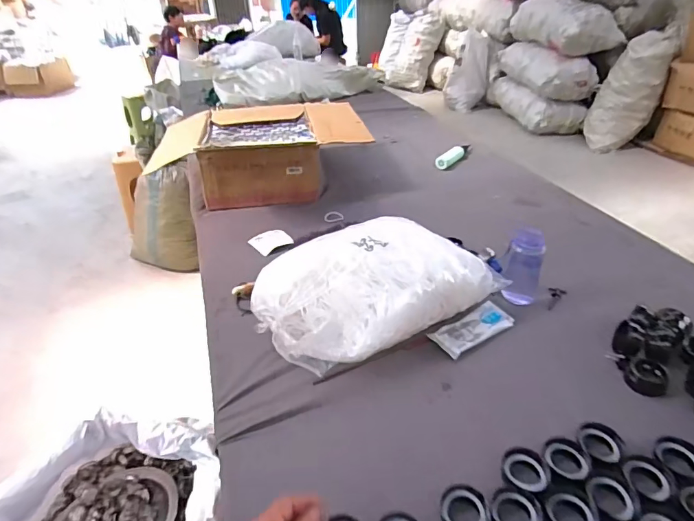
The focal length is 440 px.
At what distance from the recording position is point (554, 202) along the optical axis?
4.845 feet

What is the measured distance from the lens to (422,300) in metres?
0.882

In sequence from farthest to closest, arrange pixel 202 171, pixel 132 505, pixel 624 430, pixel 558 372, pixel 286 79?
pixel 286 79 → pixel 202 171 → pixel 132 505 → pixel 558 372 → pixel 624 430

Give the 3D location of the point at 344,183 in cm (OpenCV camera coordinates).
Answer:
(-0.9, -29.1, 165.2)

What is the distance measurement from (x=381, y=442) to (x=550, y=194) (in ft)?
3.550

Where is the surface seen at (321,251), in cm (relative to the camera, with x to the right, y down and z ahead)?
(-5.2, -1.9, 90.8)

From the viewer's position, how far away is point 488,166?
1658 millimetres

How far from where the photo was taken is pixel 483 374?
85.0 cm

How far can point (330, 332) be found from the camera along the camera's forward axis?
2.522 feet

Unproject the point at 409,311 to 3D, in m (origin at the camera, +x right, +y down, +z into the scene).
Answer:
(0.125, 0.102, 0.870)

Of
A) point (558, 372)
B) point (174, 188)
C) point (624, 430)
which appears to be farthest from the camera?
point (174, 188)

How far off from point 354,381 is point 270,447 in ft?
0.637

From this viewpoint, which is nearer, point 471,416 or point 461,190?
point 471,416

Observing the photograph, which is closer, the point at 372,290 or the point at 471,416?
the point at 471,416

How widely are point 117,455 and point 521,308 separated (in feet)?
3.746

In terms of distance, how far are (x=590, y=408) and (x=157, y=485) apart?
1.035 m

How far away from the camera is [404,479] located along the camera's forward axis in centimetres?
78.6

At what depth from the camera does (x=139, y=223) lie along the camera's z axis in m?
2.450

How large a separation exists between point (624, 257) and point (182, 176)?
1.913m

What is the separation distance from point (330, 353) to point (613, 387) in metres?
0.561

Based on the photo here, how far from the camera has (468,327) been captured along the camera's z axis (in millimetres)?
958

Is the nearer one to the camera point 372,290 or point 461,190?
point 372,290

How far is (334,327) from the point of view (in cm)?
77.6
